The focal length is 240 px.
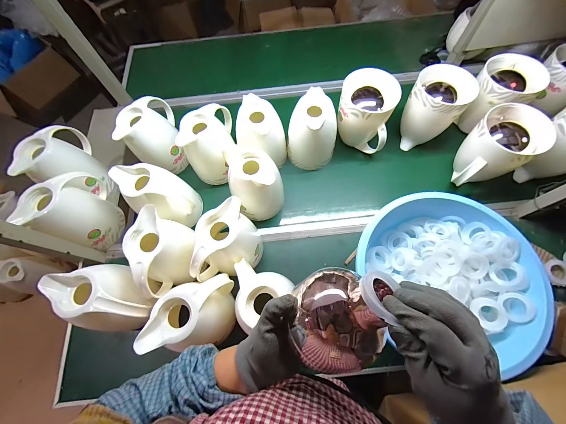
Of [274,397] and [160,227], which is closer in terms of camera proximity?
[274,397]

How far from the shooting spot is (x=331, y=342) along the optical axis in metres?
0.294

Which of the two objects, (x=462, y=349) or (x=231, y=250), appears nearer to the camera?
(x=462, y=349)

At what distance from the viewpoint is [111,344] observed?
23.25 inches

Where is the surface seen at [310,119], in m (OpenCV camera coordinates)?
(0.072, -0.244, 0.637)

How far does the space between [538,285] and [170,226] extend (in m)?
0.770

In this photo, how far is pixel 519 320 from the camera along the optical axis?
494 mm

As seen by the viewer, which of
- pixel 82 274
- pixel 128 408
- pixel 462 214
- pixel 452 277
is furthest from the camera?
pixel 462 214

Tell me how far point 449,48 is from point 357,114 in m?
0.620

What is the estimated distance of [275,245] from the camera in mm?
680

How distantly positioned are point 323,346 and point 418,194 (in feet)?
1.407

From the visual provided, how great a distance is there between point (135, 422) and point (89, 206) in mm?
528

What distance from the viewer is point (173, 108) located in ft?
2.563

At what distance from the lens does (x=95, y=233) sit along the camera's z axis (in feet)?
2.052

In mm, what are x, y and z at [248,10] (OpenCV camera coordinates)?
(-288, -1685, 2029)

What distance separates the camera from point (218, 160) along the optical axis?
26.68 inches

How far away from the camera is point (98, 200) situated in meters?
0.636

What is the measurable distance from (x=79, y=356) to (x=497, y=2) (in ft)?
4.809

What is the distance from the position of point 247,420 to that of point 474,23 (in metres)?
1.160

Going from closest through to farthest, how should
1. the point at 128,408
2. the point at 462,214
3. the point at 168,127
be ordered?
the point at 128,408 → the point at 462,214 → the point at 168,127

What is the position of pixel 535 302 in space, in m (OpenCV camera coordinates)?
(0.509, 0.183, 0.489)

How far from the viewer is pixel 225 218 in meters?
0.529

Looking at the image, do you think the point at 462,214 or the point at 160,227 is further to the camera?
the point at 462,214
